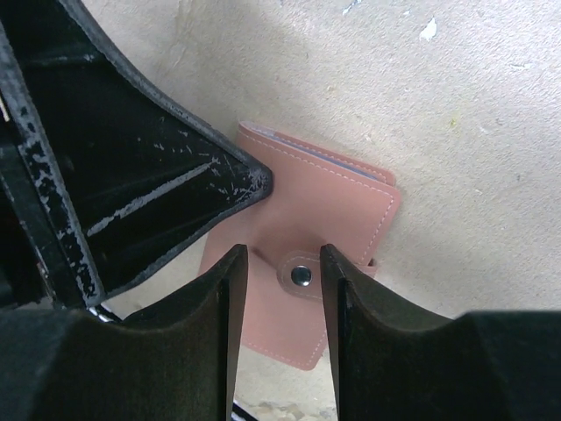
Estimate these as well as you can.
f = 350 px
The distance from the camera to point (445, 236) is 0.155 meters.
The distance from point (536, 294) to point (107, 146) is 0.180 meters.
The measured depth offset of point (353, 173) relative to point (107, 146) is 0.046 meters.
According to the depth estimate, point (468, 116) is 0.137 meters from the camera.
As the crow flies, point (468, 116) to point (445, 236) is 0.052 meters.
